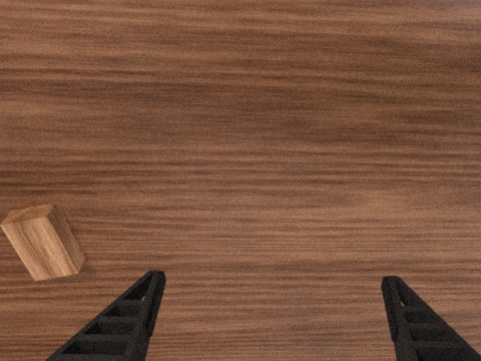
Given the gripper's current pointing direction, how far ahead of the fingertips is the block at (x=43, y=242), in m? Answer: 0.077 m
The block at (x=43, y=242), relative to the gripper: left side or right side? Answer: left
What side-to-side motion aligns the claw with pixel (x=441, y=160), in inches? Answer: 3.6 in right
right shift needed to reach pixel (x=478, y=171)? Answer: yep
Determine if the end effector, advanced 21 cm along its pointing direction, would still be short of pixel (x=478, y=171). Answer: nope
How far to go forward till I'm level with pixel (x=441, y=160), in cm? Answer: 11.2 cm
